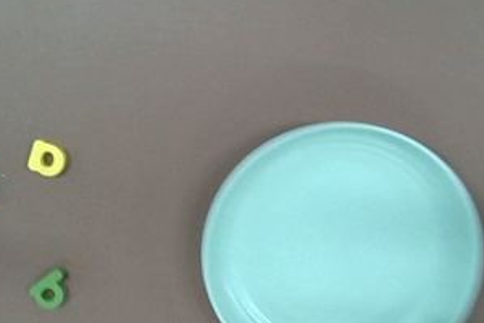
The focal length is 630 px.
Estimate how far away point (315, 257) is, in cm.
47.0
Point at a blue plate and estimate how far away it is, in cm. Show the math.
Pixel: (344, 249)
Endpoints: (202, 255), (483, 255)
Size in pixels = 483 − 202 = 281 px
True size ≈ 20.1 cm
Depth = focal length × true size ÷ size in pixels = 630 × 20.1 ÷ 281 = 45.1 cm
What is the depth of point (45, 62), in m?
0.45
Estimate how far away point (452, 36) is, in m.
0.43
